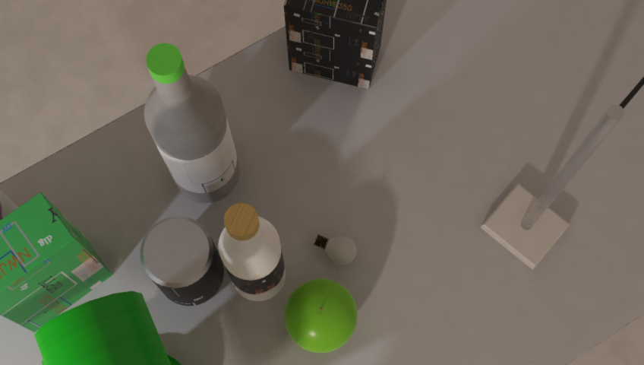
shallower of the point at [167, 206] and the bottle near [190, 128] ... The bottle near [190, 128].
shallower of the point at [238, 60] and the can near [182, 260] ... The can near [182, 260].
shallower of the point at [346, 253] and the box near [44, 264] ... The box near [44, 264].
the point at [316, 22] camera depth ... 97cm.
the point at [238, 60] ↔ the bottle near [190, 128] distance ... 27cm.
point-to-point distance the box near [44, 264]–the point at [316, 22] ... 37cm.
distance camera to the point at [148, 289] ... 103cm.
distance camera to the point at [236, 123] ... 109cm.
